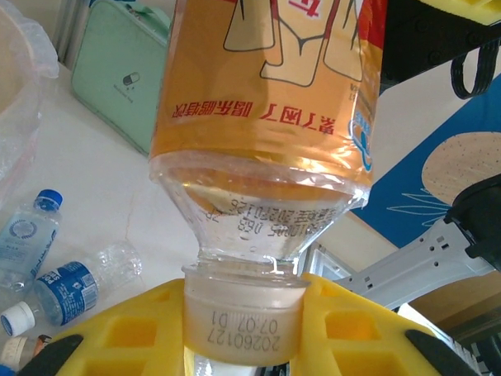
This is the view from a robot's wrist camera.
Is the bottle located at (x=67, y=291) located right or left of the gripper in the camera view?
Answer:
Left.
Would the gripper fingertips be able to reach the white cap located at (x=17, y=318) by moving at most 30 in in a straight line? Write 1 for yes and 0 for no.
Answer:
1
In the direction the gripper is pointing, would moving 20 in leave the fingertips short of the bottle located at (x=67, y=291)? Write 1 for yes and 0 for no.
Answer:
0
